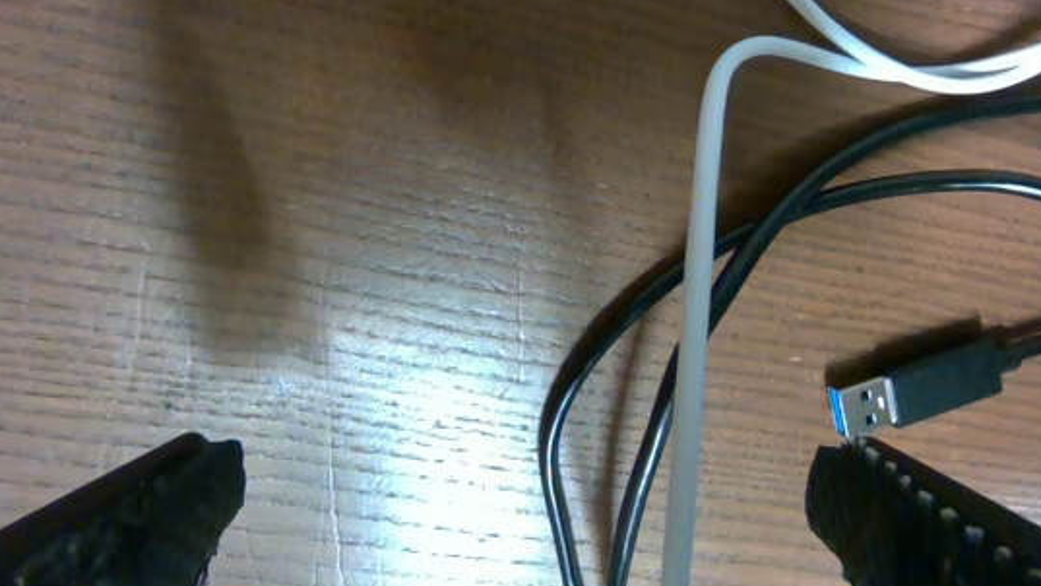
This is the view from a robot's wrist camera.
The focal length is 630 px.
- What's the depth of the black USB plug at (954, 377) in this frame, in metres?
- 0.14 metres.
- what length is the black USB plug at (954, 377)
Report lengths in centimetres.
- 4 centimetres.
